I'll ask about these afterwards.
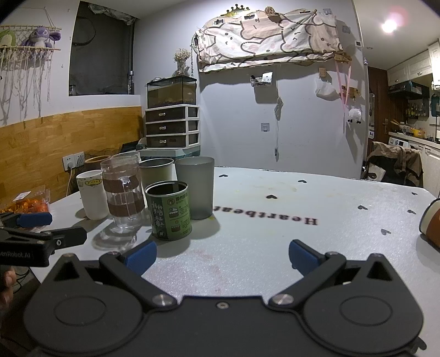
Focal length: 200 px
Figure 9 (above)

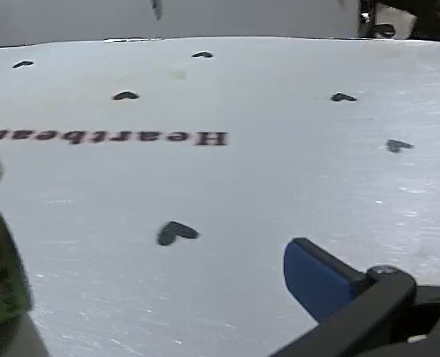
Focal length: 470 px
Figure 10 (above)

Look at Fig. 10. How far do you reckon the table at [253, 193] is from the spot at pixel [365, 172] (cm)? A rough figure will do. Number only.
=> 9
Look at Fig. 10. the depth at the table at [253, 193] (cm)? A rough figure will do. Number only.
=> 33
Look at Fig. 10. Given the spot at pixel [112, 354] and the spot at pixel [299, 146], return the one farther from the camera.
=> spot at pixel [299, 146]
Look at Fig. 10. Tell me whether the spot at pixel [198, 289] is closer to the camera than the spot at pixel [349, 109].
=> yes
